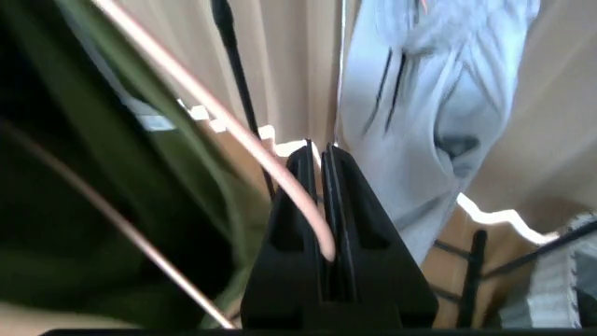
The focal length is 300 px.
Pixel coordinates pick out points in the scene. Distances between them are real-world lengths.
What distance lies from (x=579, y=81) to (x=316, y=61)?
1.784ft

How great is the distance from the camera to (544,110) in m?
0.652

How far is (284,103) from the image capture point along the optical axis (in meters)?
0.971

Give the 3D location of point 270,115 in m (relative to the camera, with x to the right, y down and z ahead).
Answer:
(-0.089, -0.182, 1.052)

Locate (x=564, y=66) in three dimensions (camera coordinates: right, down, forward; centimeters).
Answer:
(49.6, -18.8, 56.0)

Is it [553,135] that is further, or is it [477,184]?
[477,184]

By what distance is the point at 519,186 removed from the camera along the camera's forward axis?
875 mm

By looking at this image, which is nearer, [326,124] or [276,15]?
[276,15]

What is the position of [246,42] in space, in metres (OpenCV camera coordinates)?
(-0.129, -0.323, 0.783)

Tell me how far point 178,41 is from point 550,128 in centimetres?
98.1

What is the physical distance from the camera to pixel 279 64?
828 millimetres

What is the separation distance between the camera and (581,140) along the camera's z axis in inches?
26.82

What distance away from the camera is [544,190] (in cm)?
85.0

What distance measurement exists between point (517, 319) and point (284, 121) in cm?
84.6

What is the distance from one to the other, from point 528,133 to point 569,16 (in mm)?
296

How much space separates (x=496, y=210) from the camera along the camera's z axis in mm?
1010

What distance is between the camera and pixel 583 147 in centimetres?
69.4

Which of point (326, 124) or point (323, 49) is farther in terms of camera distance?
point (326, 124)

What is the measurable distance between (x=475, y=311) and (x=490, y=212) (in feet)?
1.071

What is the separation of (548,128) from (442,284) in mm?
554

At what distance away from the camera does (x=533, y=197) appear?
0.891 metres
